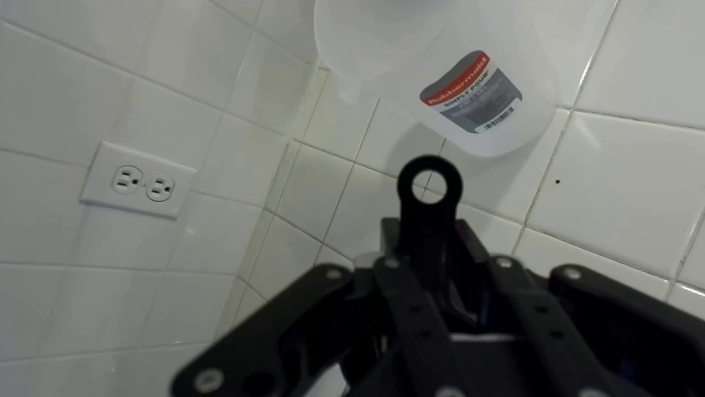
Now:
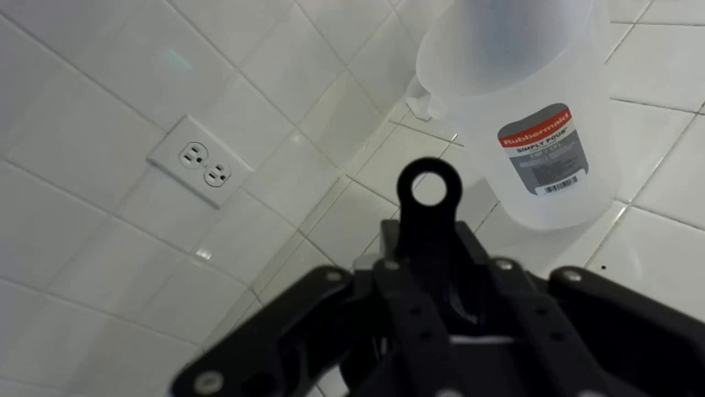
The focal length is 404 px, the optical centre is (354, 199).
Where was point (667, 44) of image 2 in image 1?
out of view
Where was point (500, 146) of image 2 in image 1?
[427, 105]
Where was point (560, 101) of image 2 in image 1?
[476, 49]
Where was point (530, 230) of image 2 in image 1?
[483, 158]
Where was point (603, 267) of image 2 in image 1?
[557, 181]
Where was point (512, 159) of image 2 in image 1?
[442, 112]
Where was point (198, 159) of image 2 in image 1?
[134, 181]
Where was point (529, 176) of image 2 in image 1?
[465, 121]
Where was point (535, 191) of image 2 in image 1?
[475, 130]
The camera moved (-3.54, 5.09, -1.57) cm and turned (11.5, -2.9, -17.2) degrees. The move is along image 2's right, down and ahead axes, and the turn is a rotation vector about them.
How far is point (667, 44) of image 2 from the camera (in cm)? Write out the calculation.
Match in image 1: out of view, so can't triangulate
Depth ~ 44.9 cm
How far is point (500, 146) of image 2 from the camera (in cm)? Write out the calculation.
Match in image 1: (427, 105)
Lens distortion: small
With the camera's turn undone = (427, 105) rotated by (-11.5, 2.9, 17.2) degrees = (459, 214)
Parallax in y = 214 - 146 = 68 px
Pixels from centre = 214 - 199 = 15 px
Depth = (focal length * move down - pixels from centre * move ahead) / parallax = (404 * 5.09 - 15 * (-1.57)) / 68 = (2056.36 - (-23.55)) / 68 = 2079.91 / 68 = 30.6 cm
